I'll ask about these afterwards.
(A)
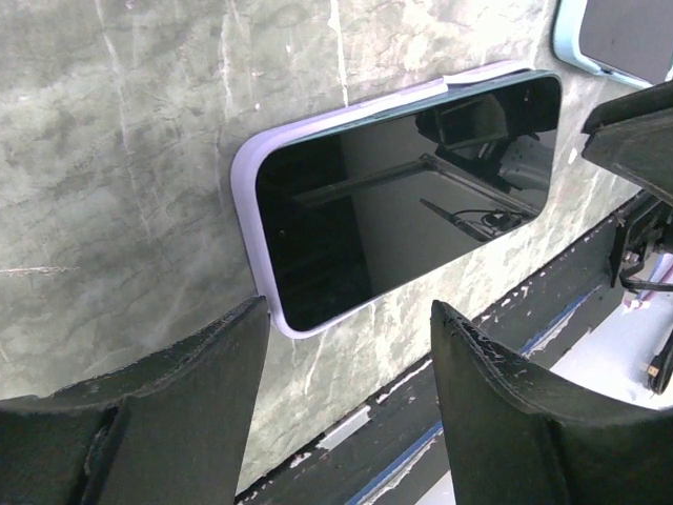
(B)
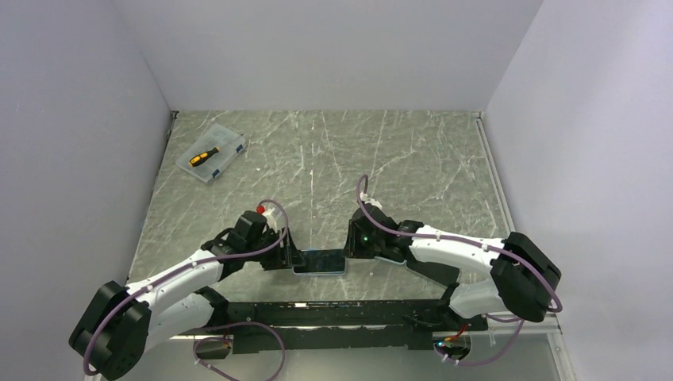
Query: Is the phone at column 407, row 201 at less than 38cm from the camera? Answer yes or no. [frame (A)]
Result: Yes
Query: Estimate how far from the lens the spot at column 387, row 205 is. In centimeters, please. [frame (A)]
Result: 16.9cm
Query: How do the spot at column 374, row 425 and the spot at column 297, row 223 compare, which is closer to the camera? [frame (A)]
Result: The spot at column 297, row 223
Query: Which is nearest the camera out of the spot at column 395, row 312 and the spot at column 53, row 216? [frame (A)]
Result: The spot at column 53, row 216
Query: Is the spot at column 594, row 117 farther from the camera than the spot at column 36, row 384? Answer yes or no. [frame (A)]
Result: Yes
